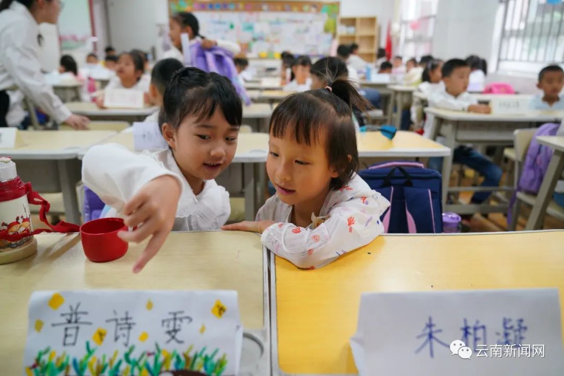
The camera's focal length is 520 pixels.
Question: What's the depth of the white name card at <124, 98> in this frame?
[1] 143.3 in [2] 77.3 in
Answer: 1

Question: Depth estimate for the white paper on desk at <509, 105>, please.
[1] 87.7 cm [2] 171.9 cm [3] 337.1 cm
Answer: 3

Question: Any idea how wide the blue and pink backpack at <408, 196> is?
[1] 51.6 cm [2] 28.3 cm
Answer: 2

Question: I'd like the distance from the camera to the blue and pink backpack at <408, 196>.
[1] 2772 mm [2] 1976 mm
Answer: 2

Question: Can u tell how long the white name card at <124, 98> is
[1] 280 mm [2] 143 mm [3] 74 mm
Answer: 1

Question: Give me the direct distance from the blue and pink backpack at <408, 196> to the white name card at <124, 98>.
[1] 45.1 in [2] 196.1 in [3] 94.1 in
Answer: 3

